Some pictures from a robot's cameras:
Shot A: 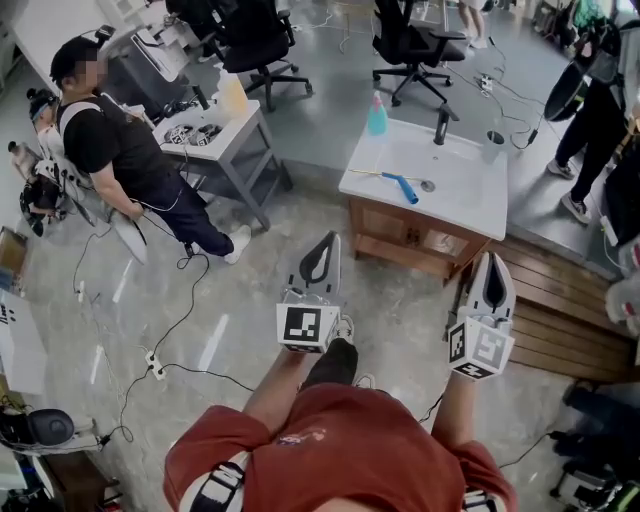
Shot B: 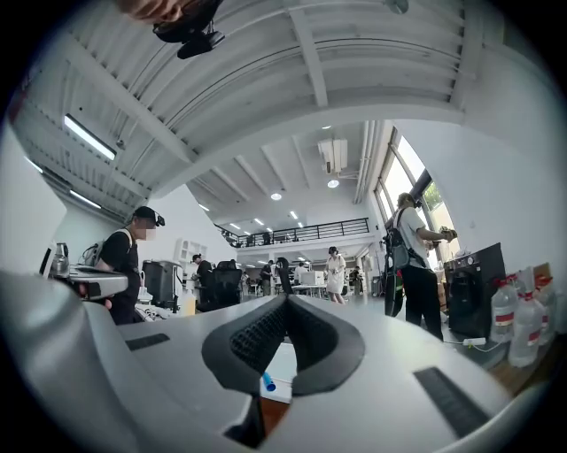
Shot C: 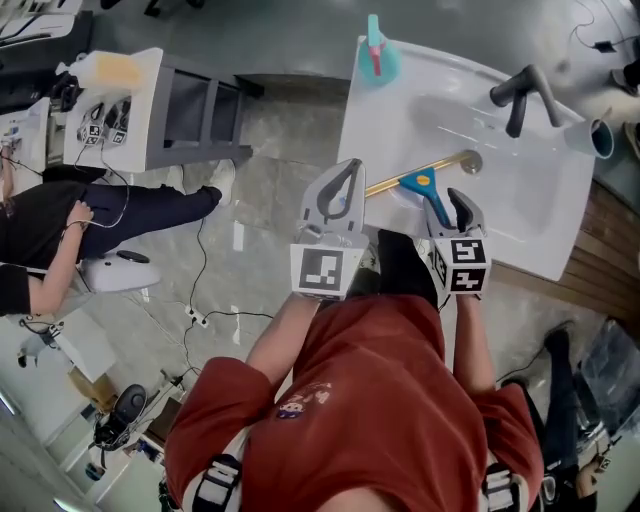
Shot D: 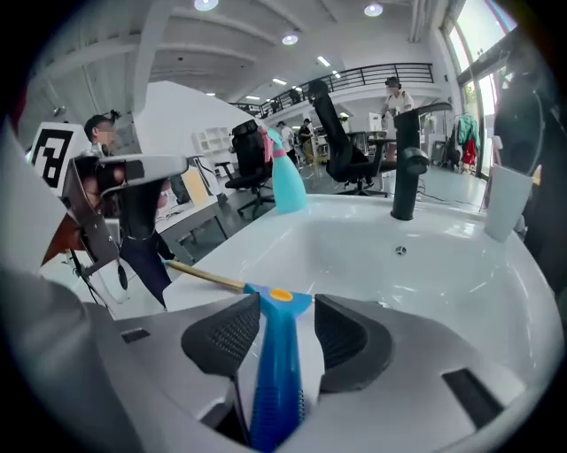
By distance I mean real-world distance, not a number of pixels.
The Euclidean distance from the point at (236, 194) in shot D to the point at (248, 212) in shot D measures 1.7 m.
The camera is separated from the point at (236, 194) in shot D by 3.2 m.
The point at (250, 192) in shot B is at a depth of 8.3 m.
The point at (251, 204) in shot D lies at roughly 1.8 m from the camera.
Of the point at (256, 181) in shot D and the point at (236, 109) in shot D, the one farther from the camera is the point at (236, 109) in shot D.
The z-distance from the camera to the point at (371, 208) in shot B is 5.8 m.
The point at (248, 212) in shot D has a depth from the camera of 1.8 m.
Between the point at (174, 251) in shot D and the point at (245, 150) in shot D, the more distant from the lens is the point at (245, 150) in shot D.
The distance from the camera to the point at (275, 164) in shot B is 6.3 m.
